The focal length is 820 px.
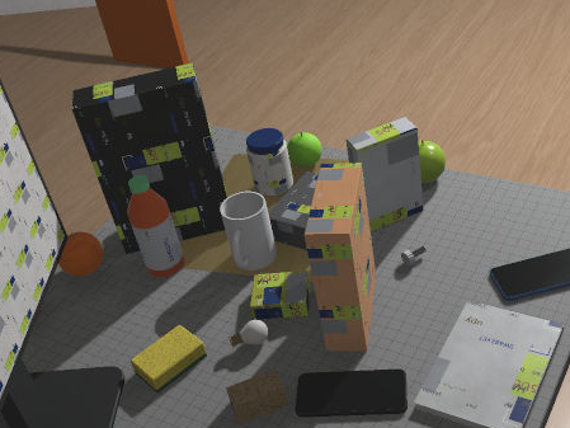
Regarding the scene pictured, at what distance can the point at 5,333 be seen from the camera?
1.009 m

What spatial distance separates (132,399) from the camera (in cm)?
114.5

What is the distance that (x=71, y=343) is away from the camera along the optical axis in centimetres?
125.4

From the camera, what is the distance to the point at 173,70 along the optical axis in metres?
1.275

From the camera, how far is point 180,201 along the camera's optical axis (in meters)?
1.359

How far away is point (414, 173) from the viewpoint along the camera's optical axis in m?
1.312

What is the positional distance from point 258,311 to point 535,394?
41.0cm

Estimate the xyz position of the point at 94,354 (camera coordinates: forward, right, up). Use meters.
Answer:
(1.226, -0.283, -0.209)

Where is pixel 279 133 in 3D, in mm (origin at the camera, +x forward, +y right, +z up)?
(1424, -9, 139)

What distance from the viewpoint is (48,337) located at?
4.177ft

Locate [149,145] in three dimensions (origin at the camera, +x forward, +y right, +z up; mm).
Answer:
(1287, -212, 107)

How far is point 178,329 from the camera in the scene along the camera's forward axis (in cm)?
119.8

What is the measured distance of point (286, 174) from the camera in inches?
56.85
